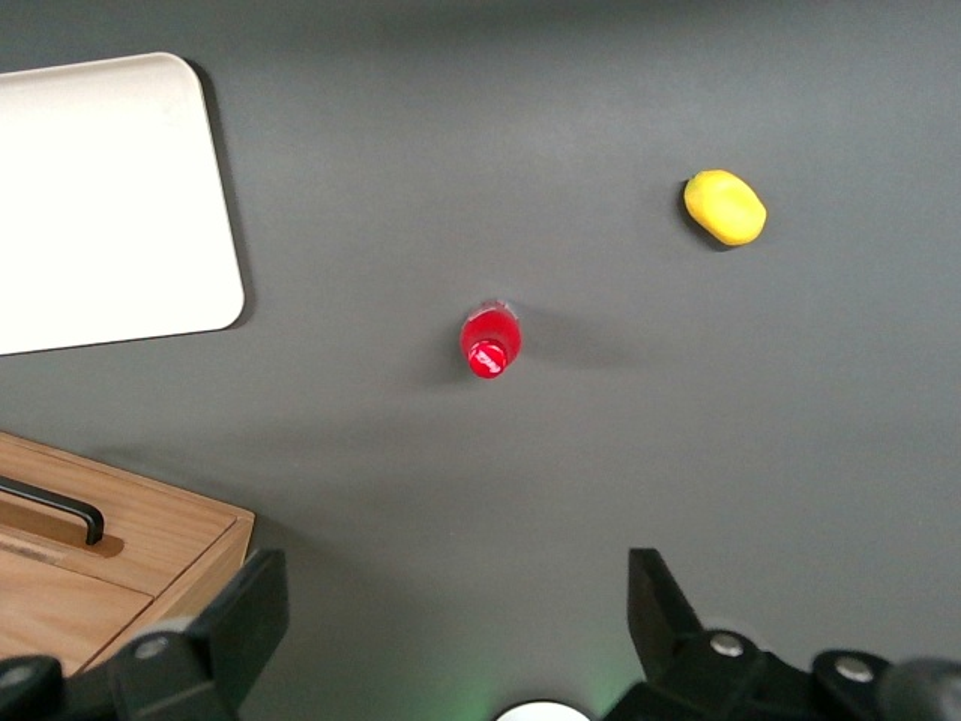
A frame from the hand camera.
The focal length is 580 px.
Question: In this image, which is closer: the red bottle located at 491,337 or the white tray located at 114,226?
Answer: the red bottle

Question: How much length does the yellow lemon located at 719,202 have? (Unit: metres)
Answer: 0.082 m

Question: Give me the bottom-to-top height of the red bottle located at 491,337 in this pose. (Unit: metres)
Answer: 0.149 m

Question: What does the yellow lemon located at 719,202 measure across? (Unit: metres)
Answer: 0.054 m

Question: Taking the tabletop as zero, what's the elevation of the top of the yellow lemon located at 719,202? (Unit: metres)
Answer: 0.037 m

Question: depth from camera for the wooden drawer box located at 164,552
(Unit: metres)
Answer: 0.534 m

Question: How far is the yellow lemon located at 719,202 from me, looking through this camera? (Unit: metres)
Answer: 0.536 m

